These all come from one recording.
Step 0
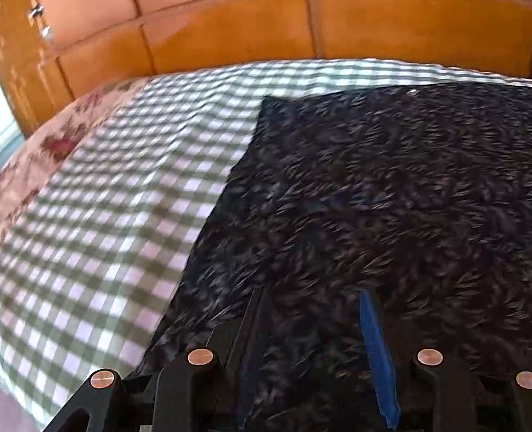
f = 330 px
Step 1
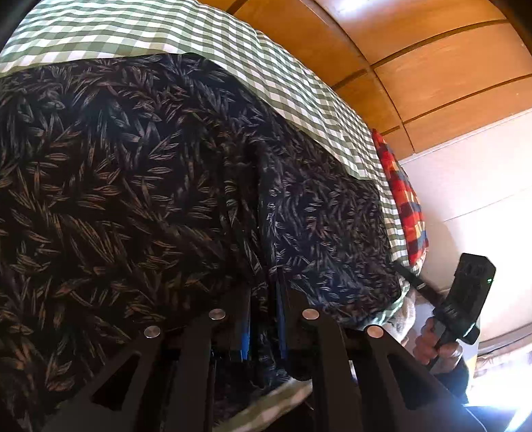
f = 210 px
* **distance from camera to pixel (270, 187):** 14.5 centimetres
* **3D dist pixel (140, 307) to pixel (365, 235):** 22.8 centimetres
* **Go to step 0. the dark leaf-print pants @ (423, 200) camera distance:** 24.2 centimetres
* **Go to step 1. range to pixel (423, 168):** 101.2 centimetres
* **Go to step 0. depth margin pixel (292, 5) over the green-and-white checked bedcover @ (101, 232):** 20.0 centimetres
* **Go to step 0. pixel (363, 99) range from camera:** 38.2 centimetres
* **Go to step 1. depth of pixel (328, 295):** 15.6 centimetres
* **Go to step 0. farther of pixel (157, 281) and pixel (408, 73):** pixel (408, 73)
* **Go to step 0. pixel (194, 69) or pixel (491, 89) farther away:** pixel (194, 69)
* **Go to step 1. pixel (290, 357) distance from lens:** 6.3 centimetres
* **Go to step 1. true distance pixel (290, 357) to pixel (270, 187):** 10.8 centimetres
